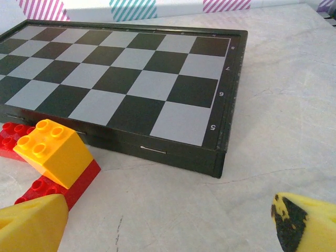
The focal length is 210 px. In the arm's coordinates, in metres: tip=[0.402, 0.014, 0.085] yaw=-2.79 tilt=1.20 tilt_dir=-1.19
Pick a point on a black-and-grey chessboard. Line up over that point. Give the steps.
Black-and-grey chessboard: pixel (120, 79)
Going straight down, the gripper lands at: (176, 244)
Error right in the image ≈ -0.050 m
Error up in the image ≈ 0.143 m
Image right, in the arm's axes = (cos(yaw), sin(yaw)) = (cos(-2.79), sin(-2.79)) = (-0.939, -0.344)
Image up, in the arm's axes = (-sin(yaw), cos(yaw)) = (0.344, -0.939)
Move = error right × image right + error up × image up = -0.050 × (-0.939, -0.344) + 0.143 × (0.344, -0.939) = (0.096, -0.117) m
Goal = tip + move = (0.402, 0.014) + (0.096, -0.117) = (0.498, -0.103) m
Length of the move = √(0.096² + (-0.117)²) = 0.151 m
Already lined up (within 0.02 m)? 0.151 ≥ 0.02, so no
